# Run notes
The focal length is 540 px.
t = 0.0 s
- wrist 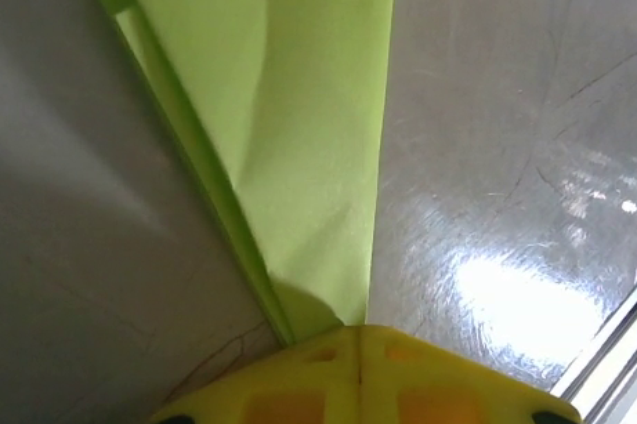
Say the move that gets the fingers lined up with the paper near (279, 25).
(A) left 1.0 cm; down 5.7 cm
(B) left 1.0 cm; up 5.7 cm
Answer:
B
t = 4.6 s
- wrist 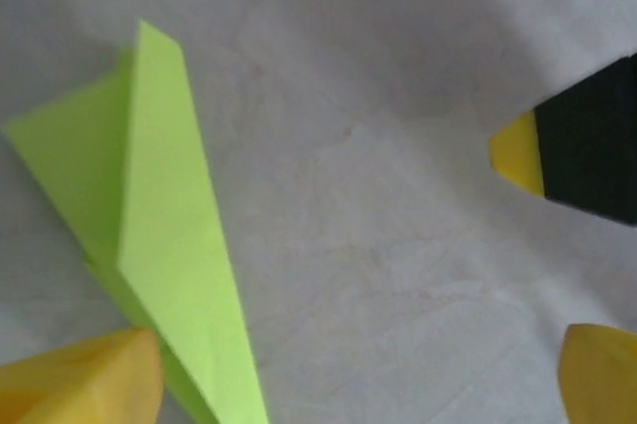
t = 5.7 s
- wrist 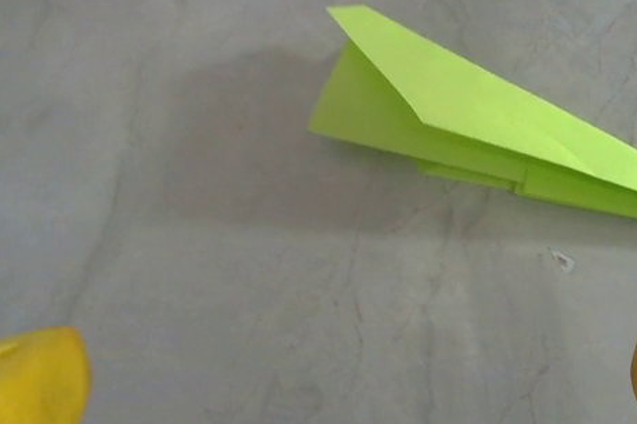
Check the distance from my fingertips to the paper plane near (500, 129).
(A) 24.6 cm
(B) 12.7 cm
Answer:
B
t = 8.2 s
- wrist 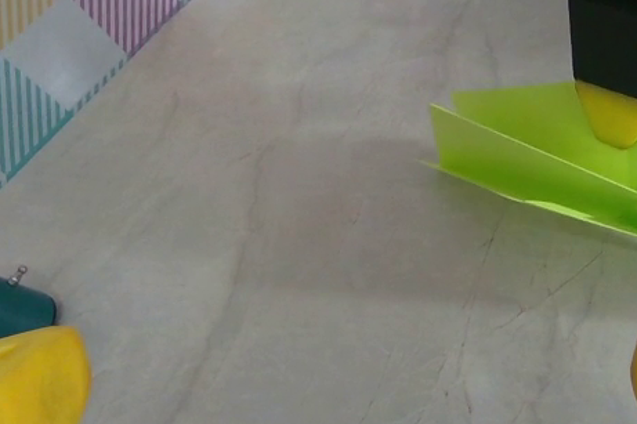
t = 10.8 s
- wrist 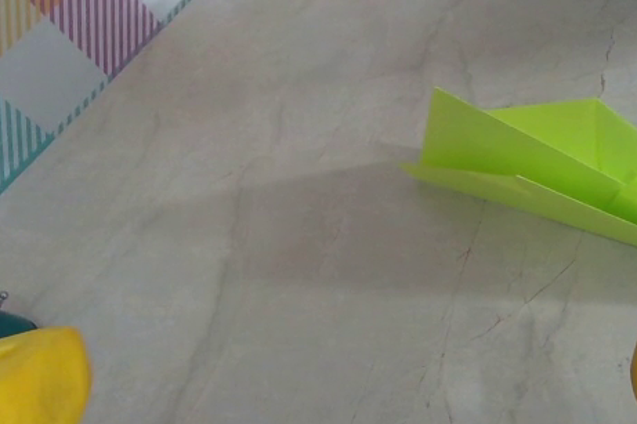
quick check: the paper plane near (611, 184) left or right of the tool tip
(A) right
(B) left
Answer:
A
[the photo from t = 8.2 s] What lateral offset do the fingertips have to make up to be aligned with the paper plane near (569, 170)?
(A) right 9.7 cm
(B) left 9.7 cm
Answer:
A
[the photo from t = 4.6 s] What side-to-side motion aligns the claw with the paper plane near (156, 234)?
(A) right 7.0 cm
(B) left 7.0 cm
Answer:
B
